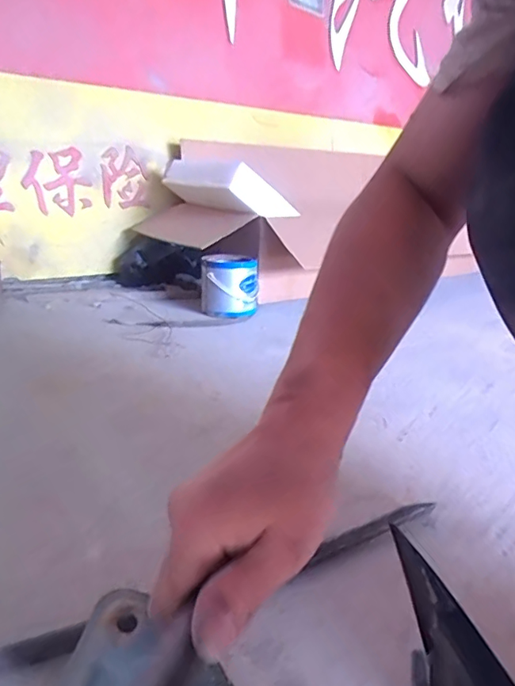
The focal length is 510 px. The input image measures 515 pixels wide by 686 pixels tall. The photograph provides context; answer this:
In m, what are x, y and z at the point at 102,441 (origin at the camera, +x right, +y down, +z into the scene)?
(-0.225, 0.143, 0.742)

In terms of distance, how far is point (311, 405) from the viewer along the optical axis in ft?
0.91

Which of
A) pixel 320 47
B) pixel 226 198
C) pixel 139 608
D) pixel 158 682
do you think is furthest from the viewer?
pixel 320 47

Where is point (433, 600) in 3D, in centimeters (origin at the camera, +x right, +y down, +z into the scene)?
(10.4, 15.2, 30.3)

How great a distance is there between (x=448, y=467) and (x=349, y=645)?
1.144 feet

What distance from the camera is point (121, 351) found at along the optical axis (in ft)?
3.69

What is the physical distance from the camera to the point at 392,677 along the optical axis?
38.2 centimetres

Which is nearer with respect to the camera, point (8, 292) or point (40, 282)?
point (8, 292)

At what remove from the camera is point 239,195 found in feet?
4.68

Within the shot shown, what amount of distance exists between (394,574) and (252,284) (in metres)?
1.04

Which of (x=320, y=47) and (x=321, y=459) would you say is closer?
(x=321, y=459)

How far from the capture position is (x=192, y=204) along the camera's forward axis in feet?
5.14

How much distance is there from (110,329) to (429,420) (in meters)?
0.78

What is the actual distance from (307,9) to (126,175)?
1293mm

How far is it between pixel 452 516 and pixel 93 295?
1277mm

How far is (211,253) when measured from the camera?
1446 mm

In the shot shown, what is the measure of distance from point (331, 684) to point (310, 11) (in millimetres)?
2636

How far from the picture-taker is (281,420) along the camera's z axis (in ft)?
0.91

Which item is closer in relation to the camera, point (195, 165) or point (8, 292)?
point (8, 292)

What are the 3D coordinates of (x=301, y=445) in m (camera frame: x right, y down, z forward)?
(0.023, 0.053, 0.263)

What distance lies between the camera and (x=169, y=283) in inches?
69.84

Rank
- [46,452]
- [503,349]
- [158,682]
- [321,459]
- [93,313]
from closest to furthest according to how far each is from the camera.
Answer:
[158,682]
[321,459]
[46,452]
[503,349]
[93,313]

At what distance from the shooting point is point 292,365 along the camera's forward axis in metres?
0.31
